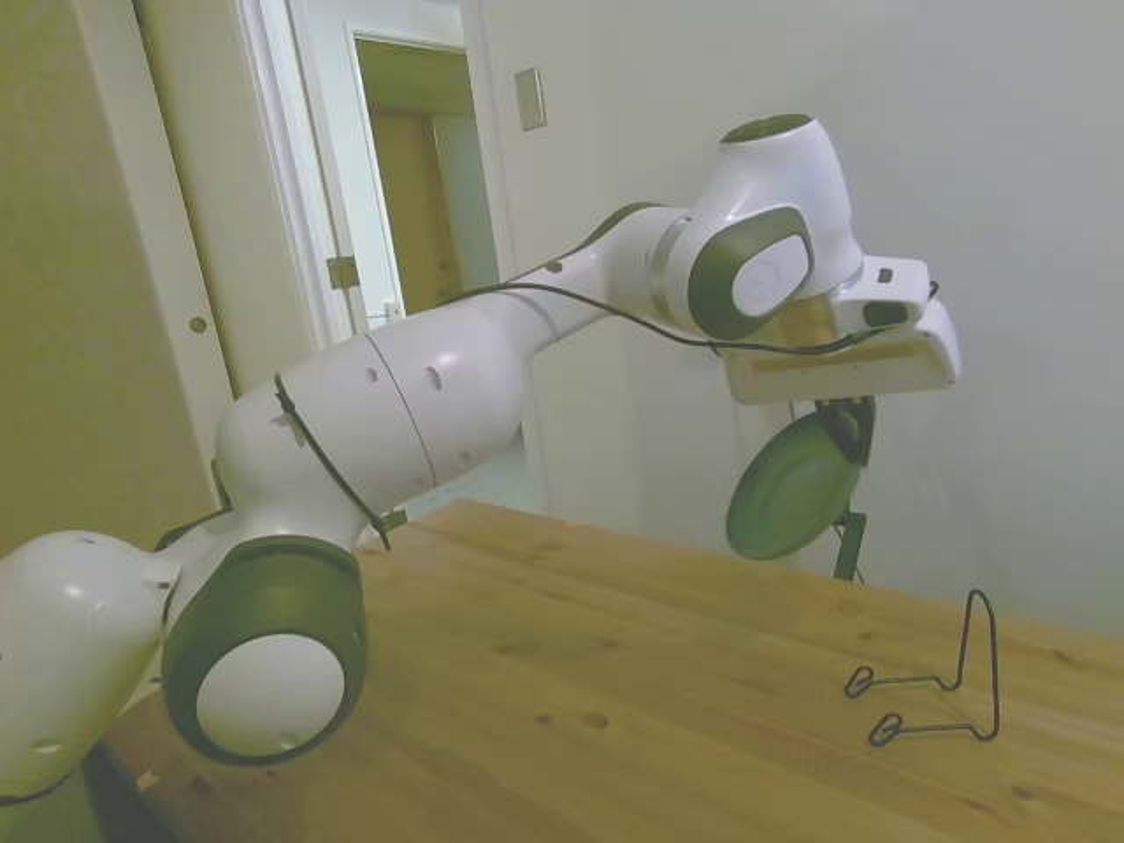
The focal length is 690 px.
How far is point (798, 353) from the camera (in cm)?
61.3
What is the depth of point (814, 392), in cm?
63.0
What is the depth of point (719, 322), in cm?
49.0
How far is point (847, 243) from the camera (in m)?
0.53
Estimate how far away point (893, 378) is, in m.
0.59
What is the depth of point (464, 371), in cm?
40.8
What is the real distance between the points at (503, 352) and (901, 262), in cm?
34.6
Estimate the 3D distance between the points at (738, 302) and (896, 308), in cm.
14.1
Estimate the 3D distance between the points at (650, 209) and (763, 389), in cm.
20.4
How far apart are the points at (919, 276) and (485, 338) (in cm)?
35.0
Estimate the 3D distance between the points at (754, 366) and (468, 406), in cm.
33.2
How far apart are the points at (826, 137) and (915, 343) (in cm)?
18.3
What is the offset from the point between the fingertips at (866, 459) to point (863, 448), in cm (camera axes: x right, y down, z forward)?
-1.2, -1.1, -2.0
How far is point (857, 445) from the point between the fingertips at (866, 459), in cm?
3.1
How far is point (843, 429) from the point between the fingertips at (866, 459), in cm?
5.2
